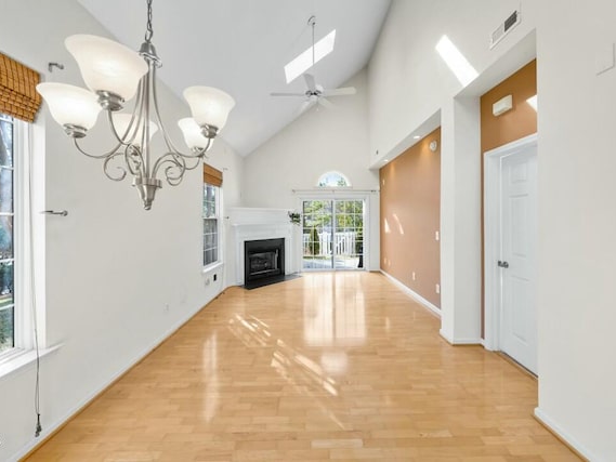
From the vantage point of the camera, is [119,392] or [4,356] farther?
[119,392]

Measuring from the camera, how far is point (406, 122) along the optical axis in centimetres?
422

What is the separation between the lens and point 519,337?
260cm

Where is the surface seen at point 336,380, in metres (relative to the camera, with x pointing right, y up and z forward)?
(0.24, -1.24, 2.34)

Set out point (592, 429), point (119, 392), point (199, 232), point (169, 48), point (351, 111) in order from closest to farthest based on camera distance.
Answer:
point (592, 429) → point (119, 392) → point (169, 48) → point (199, 232) → point (351, 111)

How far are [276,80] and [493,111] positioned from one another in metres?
3.18

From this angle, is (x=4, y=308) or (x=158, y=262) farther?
(x=158, y=262)

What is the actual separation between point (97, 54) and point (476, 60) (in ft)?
9.30

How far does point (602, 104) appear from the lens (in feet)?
4.75

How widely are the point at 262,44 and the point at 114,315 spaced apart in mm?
3450

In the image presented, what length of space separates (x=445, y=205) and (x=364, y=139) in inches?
172

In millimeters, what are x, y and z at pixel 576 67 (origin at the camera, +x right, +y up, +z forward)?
(1510, 919, 1574)

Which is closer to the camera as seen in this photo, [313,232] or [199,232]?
[199,232]

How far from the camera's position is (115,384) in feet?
7.58

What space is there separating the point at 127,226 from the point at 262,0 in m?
2.69

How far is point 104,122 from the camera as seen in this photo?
2.24 metres

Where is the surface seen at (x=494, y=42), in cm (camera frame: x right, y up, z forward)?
(149, 151, 225)

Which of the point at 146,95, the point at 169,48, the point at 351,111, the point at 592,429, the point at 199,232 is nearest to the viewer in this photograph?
the point at 146,95

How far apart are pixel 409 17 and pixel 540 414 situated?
15.8 ft

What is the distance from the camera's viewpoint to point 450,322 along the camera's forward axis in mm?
3014

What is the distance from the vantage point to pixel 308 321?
369 centimetres

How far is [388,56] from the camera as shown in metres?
5.15

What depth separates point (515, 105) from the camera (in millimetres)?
2447
